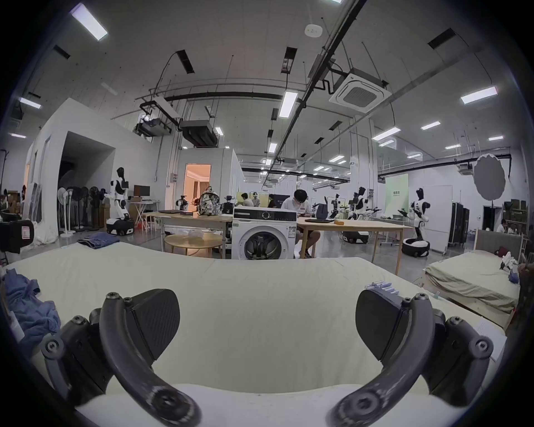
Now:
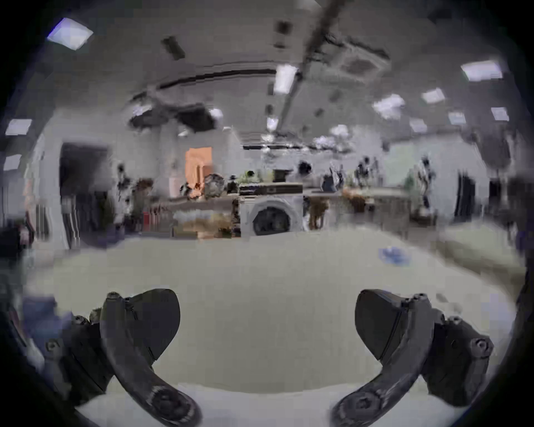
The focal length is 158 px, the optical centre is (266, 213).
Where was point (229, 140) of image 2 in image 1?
[228, 160]
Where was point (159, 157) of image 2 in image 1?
[159, 168]
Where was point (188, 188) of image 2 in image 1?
[183, 203]
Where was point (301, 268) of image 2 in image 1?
[290, 296]
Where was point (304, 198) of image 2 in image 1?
[298, 225]
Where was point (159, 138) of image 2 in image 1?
[161, 149]
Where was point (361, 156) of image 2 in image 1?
[357, 187]
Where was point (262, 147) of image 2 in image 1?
[260, 170]
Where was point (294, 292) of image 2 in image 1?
[281, 319]
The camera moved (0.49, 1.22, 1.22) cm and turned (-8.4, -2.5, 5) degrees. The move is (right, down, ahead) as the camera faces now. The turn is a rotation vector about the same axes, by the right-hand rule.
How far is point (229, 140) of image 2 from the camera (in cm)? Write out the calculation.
Same point in image 1: (228, 160)
Lens distortion: too large to triangulate
Depth ≈ 592.8 cm
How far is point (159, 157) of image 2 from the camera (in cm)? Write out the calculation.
Same point in image 1: (159, 168)
Lens distortion: too large to triangulate
Depth ≈ 505.2 cm
